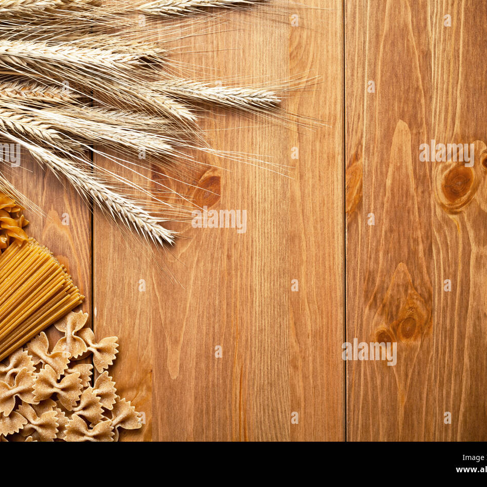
Q: 0.04 metres of clearance, enough for the wood knot seen at <457, 187>? Return JSON.
A: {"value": true}
Q: What is the maximum extent of the wheat ear seen at <104, 195> (m)? Return JSON.
A: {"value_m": 0.141}
Q: will need to grip the wheat ear seen at <104, 195>, how wide is it
Use m. Return JSON.
A: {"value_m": 0.015}
